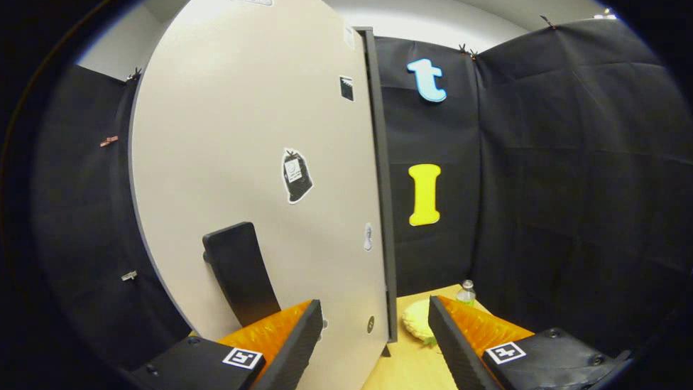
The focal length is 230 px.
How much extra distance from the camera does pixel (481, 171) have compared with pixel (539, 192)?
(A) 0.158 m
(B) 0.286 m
B
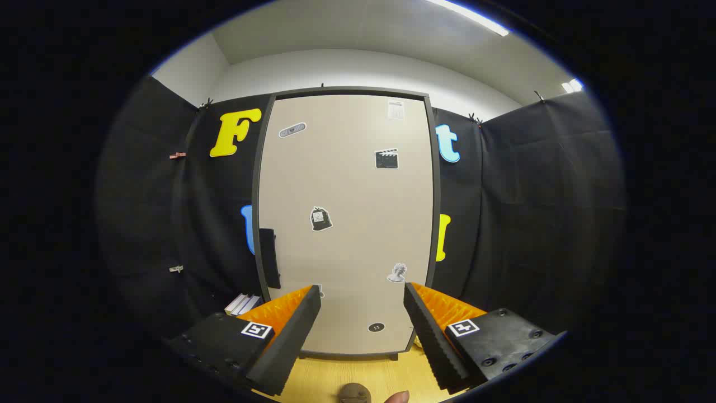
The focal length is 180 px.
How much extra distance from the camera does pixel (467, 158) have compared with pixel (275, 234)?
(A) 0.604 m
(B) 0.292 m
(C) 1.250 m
A
